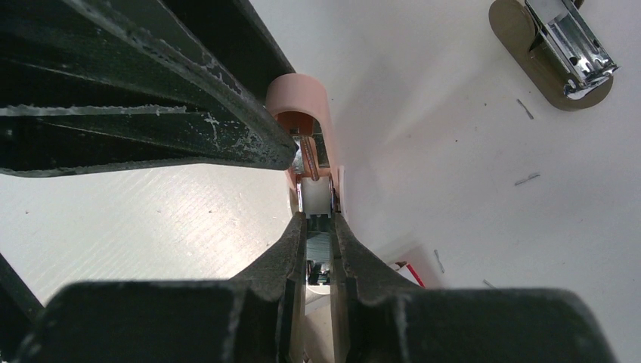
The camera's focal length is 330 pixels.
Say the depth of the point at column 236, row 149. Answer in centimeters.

9.9

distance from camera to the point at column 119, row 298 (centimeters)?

3.3

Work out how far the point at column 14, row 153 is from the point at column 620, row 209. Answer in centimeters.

23.6

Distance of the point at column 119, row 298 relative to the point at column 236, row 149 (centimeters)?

7.0

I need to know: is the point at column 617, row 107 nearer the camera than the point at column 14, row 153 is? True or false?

false

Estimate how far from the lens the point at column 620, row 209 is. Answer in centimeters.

15.6

